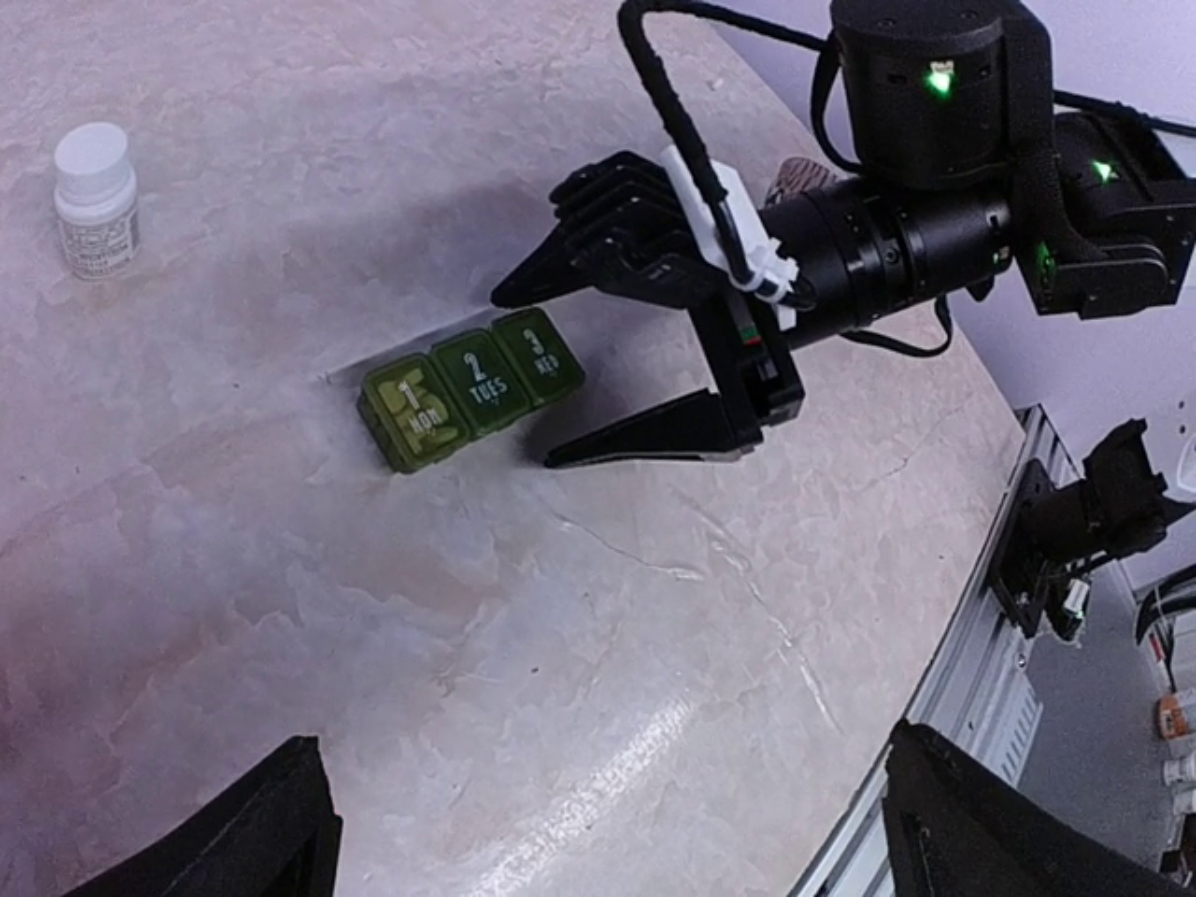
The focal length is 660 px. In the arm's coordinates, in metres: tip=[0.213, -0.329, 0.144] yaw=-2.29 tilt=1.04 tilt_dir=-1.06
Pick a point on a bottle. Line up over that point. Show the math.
Bottle: pixel (96, 197)
Going straight down, the gripper lands at: (408, 769)
Gap right in the picture: about -0.152 m
Gap up in the picture: about 0.161 m
Picture right, in the arm's axes = (cos(yaw), sin(yaw)) = (cos(-2.29), sin(-2.29)) = (-0.659, -0.752)
Picture up, in the arm's axes = (-sin(yaw), cos(yaw)) = (0.752, -0.659)
Move = gap right * picture right + gap up * picture up = -0.152 * (-0.659, -0.752) + 0.161 * (0.752, -0.659) = (0.221, 0.008) m
New position = tip + move = (0.213, -0.329) + (0.221, 0.008) = (0.434, -0.321) m
Distance to move = sqrt(0.221^2 + 0.008^2) = 0.221 m
Already lined up (within 0.02 m)? 0.221 >= 0.02, so no
